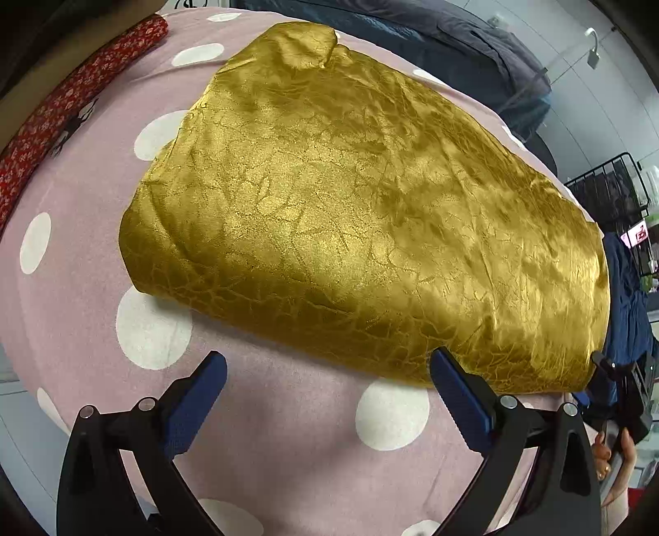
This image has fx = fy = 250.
Tell me how far into the scene the point at <483, 273> sits, measured from the camera. (in centimeters) Tell me briefly.
=> Depth: 14.0 centimeters.
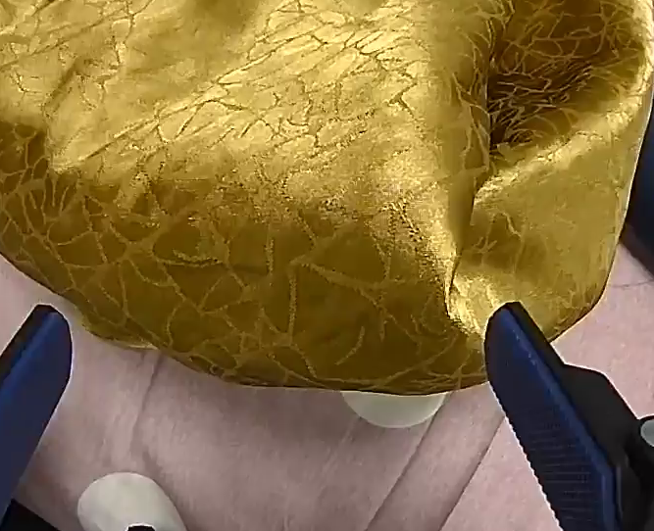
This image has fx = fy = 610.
Tell me how far into the scene the point at <576, 173> sits, measured from the camera. (in centimeters) Tell me briefly.
=> Depth: 16.8 centimeters.
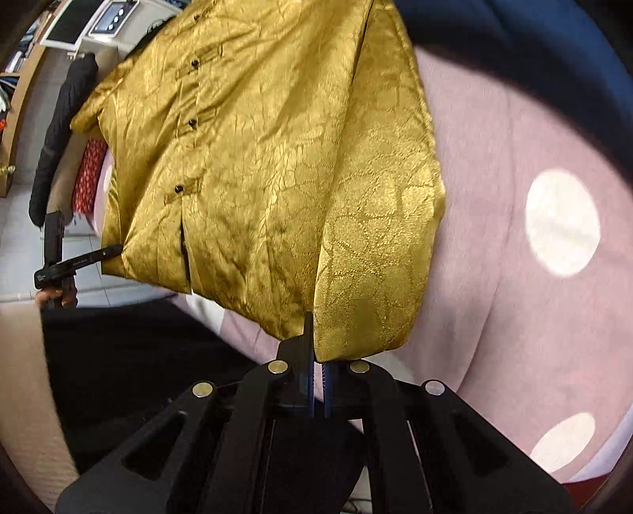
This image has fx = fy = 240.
Tell me how far into the scene the point at <216, 414> sits, measured from the camera. (in centimeters) Tell me briefly.
=> Depth: 6.2 centimeters.
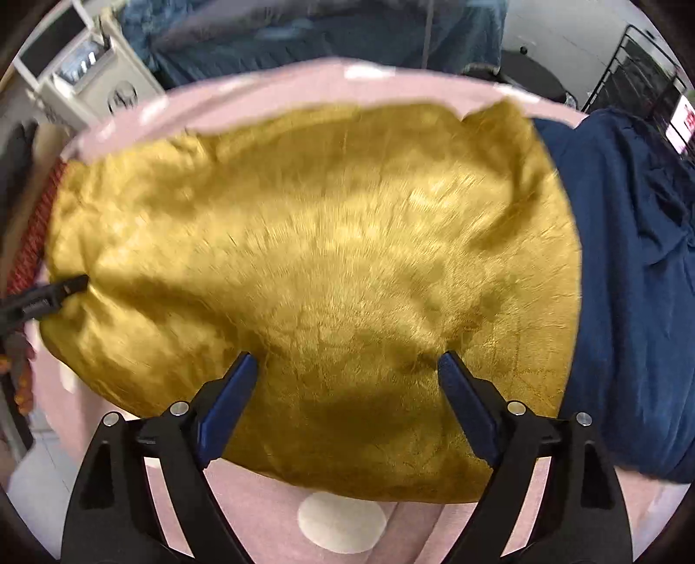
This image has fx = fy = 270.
Tell me how far into the scene the point at <359, 82> sits, measured from the camera. (in centimeters) Tell me briefly.
=> Depth: 28.3 centimeters.
